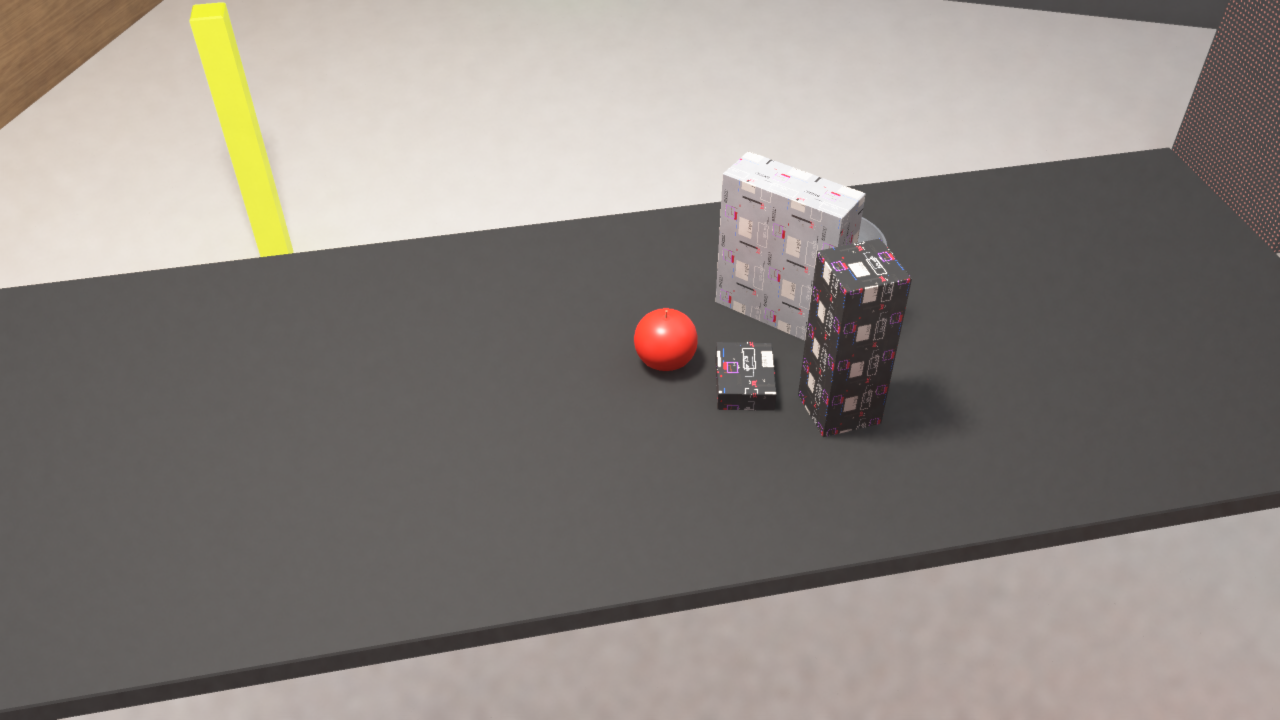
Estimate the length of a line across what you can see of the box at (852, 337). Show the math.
Physical size ≈ 9.6 cm
Edge pixels: (806, 331), (897, 343)
Size in the image = sqrt((897 - 806)^2 + (343 - 331)^2) = 92 px
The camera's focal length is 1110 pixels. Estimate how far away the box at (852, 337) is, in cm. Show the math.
Depth = focal length * physical size / size in the image = 1110 * 9.6 / 92 = 115.8 cm
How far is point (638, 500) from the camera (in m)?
1.159
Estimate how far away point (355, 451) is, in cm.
121.0
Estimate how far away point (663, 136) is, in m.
3.277
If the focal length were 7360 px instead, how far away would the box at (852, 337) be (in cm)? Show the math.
Depth = focal length * physical size / size in the image = 7360 * 9.6 / 92 = 768.0 cm
